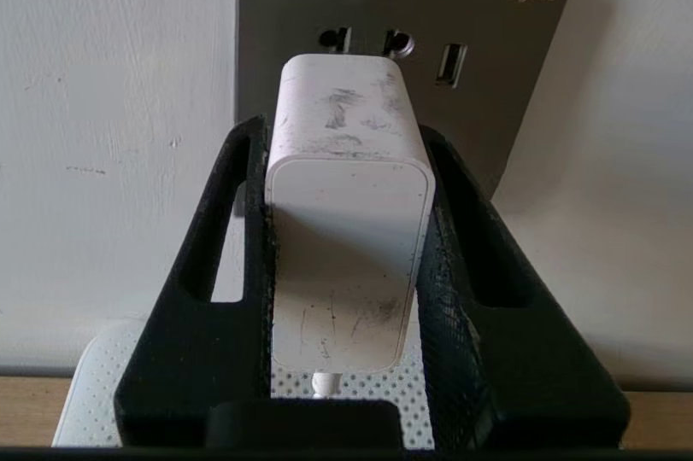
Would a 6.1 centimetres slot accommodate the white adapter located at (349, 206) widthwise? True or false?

True

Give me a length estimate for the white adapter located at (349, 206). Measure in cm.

It measures roughly 7.0 centimetres.

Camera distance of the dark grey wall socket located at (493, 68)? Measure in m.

Looks like 0.159 metres.

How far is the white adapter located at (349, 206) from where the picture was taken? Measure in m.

Estimated at 0.099 metres.

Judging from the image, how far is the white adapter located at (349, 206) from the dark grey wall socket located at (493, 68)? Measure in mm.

About 84 millimetres, straight-line.

